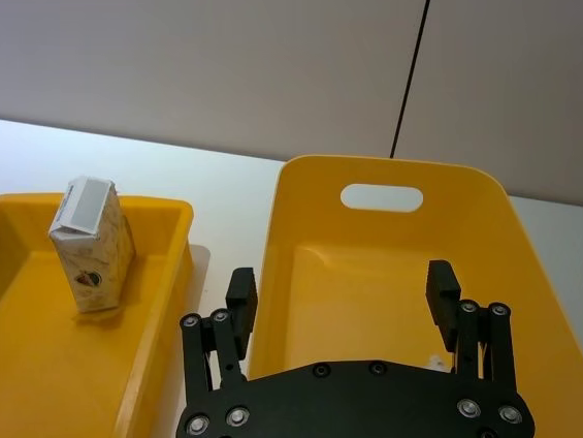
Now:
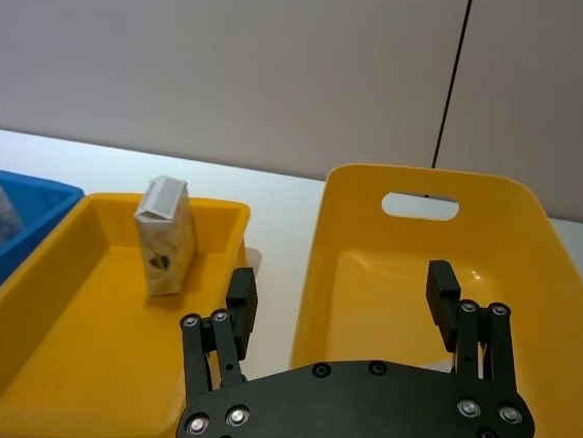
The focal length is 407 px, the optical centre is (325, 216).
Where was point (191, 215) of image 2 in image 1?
[124, 216]
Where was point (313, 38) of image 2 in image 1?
[259, 0]
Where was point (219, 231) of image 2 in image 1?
[159, 232]
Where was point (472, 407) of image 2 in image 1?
on the gripper
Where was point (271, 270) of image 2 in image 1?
[222, 270]
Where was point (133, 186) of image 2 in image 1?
[56, 173]
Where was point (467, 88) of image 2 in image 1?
[433, 61]
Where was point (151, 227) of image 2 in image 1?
[71, 244]
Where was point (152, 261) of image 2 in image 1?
[78, 279]
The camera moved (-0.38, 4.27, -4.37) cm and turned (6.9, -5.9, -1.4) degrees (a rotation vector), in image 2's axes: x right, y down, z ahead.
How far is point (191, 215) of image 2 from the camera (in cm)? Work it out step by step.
In image 1: (124, 216)
Lens distortion: small
With the camera's turn undone = (124, 216) rotated by (-6.9, 5.9, 1.4) degrees = (172, 260)
Shift in y = 260 - 215 = 45 px
Pixels from centre = 260 - 216 = 44 px
Depth = (focal length · move down - pixels from centre · move ahead) / shift = (407 · 4.27 - 44 · (-4.37)) / 45 = (1737.89 - (-192.28)) / 45 = 1930.17 / 45 = 42.9 cm
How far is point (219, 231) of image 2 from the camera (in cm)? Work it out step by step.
In image 1: (159, 232)
Lens distortion: small
With the camera's turn undone = (159, 232) rotated by (-6.9, 5.9, 1.4) degrees = (204, 277)
Shift in y = 277 - 231 = 46 px
Pixels from centre = 277 - 216 = 61 px
Depth = (focal length · move down - pixels from centre · move ahead) / shift = (407 · 4.27 - 61 · (-4.37)) / 46 = (1737.89 - (-266.57)) / 46 = 2004.46 / 46 = 43.6 cm
